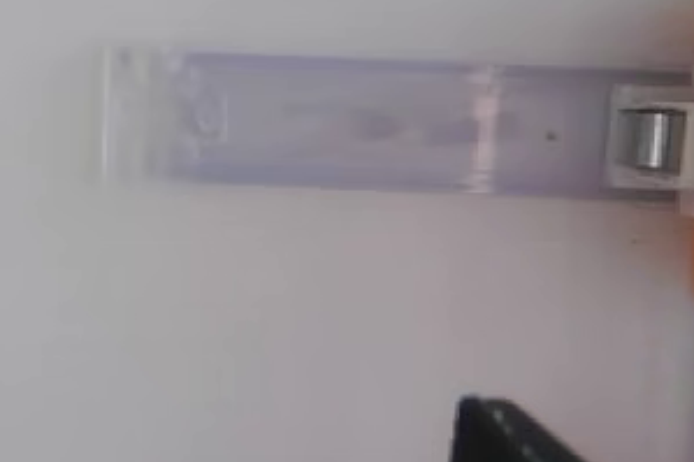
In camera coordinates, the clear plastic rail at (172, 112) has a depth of 12.0 inches.
